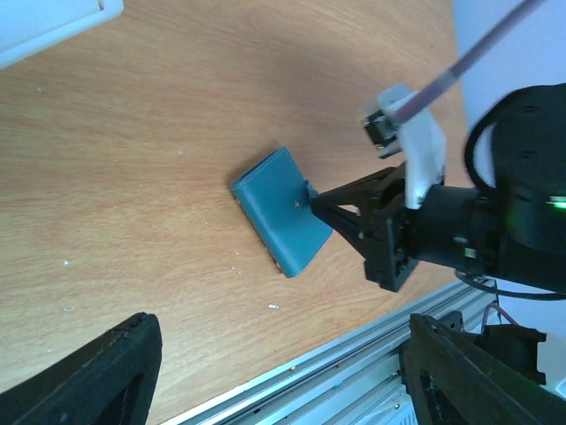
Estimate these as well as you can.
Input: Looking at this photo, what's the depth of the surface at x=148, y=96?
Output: 26.4 centimeters
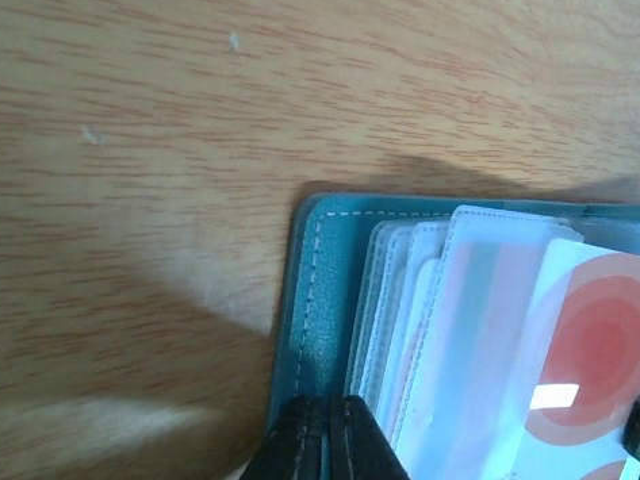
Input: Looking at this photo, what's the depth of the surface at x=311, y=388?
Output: 9.5 centimeters
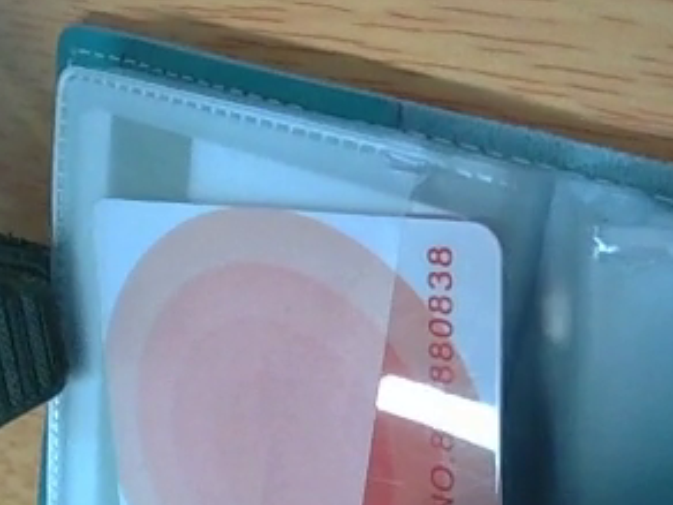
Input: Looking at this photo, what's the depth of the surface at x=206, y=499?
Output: 11.0 centimeters
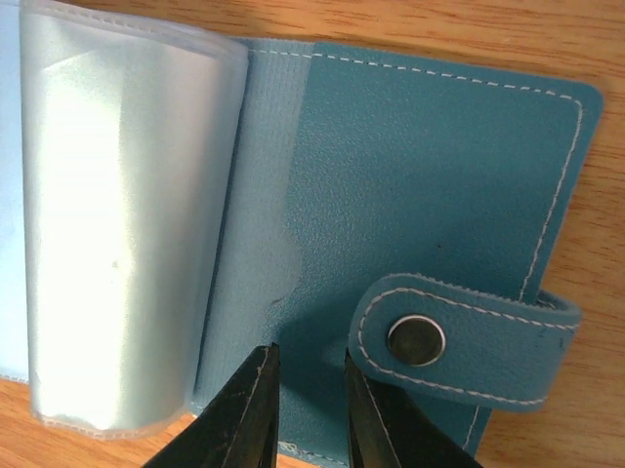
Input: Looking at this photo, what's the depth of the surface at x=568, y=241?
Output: 8.1 centimeters
